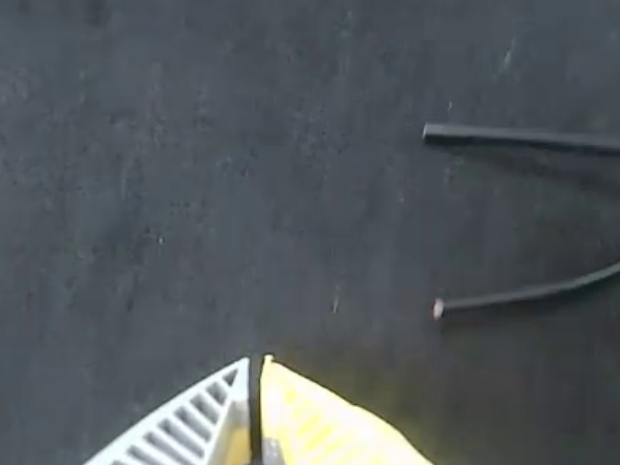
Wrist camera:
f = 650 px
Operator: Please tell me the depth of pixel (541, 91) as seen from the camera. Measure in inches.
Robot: about 7 in
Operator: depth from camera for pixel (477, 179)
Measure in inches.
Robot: about 7 in
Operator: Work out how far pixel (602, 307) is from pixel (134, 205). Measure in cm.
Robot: about 12 cm
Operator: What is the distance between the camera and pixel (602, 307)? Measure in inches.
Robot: about 7 in
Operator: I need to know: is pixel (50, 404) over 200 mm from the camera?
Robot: no
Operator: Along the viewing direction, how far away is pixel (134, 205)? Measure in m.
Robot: about 0.16 m
